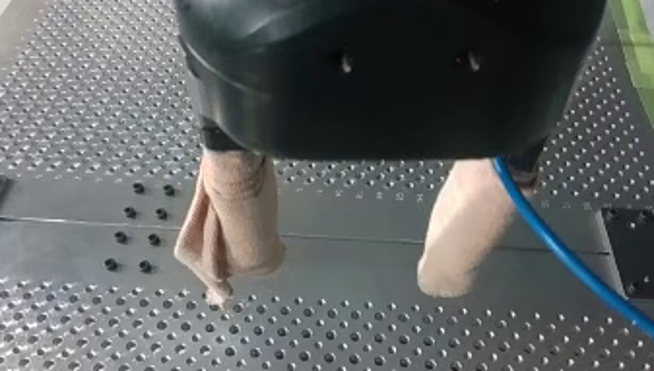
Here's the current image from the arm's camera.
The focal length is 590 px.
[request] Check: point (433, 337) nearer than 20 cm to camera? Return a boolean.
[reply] false
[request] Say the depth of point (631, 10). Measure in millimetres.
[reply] 796 mm
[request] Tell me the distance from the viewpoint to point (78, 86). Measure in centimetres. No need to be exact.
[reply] 68 cm
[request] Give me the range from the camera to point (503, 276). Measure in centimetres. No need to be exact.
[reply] 52 cm
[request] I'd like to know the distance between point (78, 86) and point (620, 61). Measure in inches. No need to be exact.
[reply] 25 in
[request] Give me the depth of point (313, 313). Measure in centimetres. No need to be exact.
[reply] 49 cm
